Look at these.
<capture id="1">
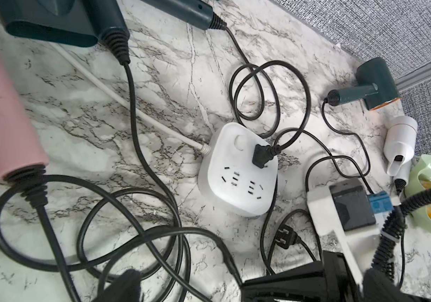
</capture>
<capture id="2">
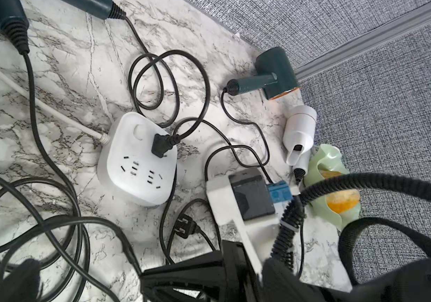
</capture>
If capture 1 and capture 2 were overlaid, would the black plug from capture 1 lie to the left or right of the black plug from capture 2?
right
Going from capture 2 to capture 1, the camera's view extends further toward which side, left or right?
left
